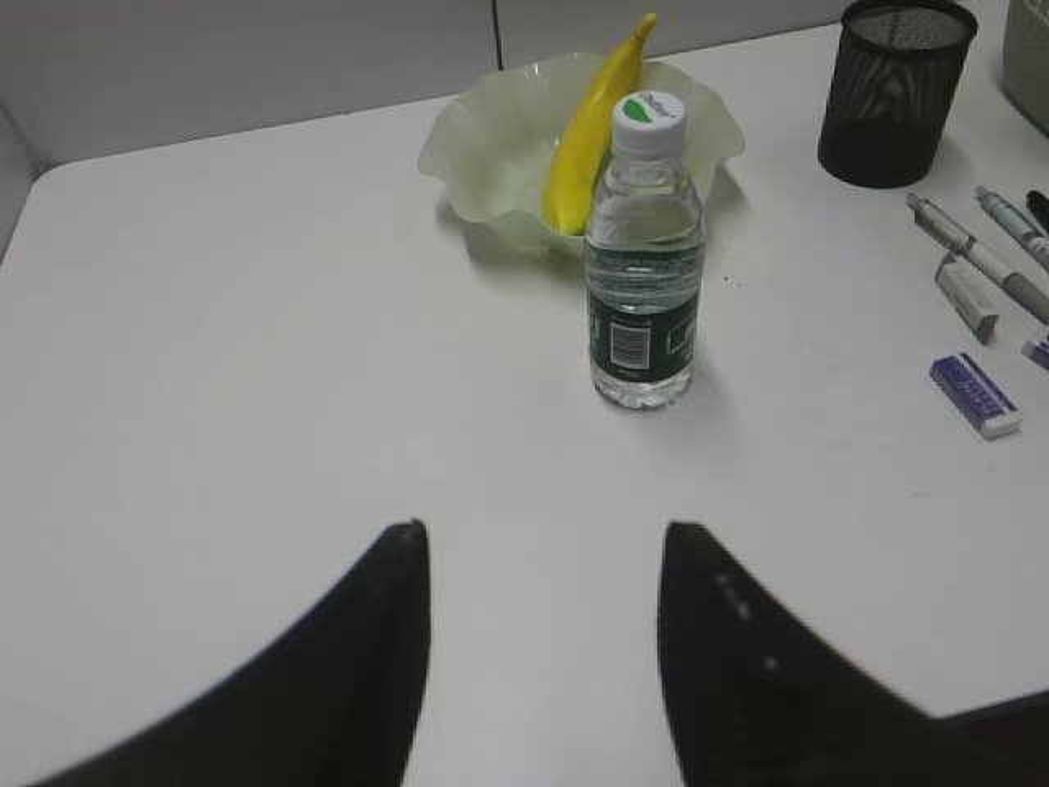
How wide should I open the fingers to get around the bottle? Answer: 0.056 meters.
